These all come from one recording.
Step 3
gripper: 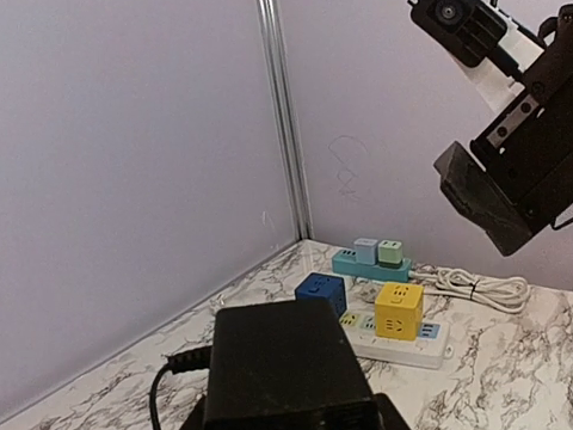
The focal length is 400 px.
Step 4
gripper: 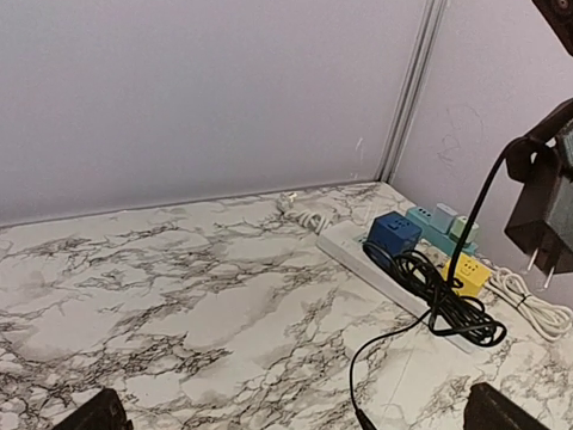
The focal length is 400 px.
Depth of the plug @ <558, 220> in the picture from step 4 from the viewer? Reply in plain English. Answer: It's about 13.6 cm away.
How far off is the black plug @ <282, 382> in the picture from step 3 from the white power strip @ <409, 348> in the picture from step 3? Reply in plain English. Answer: 49.3 cm
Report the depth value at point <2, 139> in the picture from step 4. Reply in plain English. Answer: Point <2, 139> in the picture from step 4 sits about 48.6 cm away.
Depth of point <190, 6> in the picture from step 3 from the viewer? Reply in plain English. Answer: Close to 70.5 cm.
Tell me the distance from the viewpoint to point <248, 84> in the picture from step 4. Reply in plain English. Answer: Close to 67.0 cm.
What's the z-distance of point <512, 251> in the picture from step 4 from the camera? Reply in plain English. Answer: The depth is 72.5 cm.
